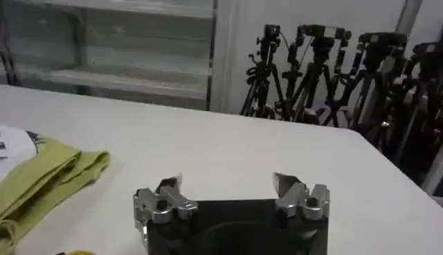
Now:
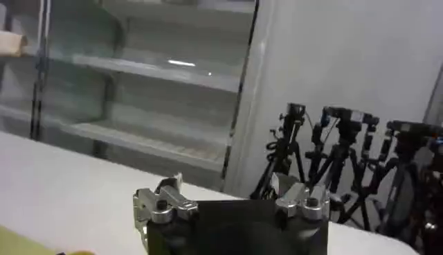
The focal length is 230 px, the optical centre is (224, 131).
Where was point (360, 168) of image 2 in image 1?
[333, 83]
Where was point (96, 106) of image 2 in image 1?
[69, 51]
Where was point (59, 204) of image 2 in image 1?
[70, 132]
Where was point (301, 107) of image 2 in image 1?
[275, 27]
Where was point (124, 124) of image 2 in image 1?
[102, 67]
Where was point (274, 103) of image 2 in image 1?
[251, 28]
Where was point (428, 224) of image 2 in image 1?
[384, 123]
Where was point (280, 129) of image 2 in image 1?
[258, 53]
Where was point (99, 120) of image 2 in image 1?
[76, 66]
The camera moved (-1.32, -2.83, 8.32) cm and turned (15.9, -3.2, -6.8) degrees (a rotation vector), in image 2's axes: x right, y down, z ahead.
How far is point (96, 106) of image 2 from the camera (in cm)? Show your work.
Match in image 1: (69, 51)
Lens distortion: small
Corrected for the turn = (69, 51) rotated by (-15.9, 3.2, 6.8) degrees = (102, 104)
Parallax in x = 102 − 96 = 6 px, too small to triangulate
Estimated depth ≈ 143.4 cm
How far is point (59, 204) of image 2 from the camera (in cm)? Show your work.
Match in image 1: (70, 132)
Lens distortion: small
Corrected for the turn = (70, 132) rotated by (-15.9, 3.2, 6.8) degrees = (81, 178)
Parallax in y = 178 − 204 = -26 px
Pixels from centre = 178 − 131 = 47 px
Depth = (focal length × move down − pixels from centre × move ahead) ÷ parallax = (230 × (-2.83) − 47 × 8.32) ÷ (-26) = (-650.9 − 391.04) ÷ (-26) = -1041.94 ÷ (-26) = 40.1 cm
